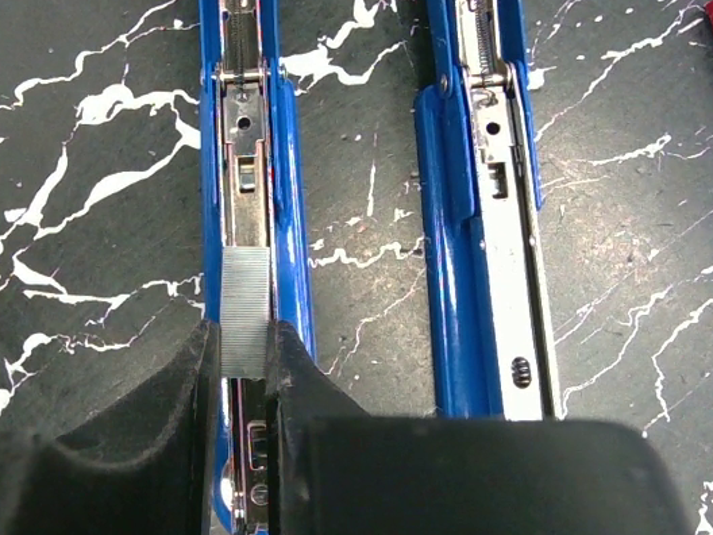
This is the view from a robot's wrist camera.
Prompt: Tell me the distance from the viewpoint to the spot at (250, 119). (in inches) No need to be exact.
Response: Close to 7 in.

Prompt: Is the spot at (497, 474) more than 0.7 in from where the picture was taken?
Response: yes

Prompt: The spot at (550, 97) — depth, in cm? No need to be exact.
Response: Close to 21 cm.

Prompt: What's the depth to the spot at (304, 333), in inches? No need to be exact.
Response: 7 in from the camera.

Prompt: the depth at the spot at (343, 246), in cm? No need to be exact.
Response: The camera is 20 cm from the spot at (343, 246).

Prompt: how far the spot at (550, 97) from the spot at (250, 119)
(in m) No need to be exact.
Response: Just about 0.10 m.

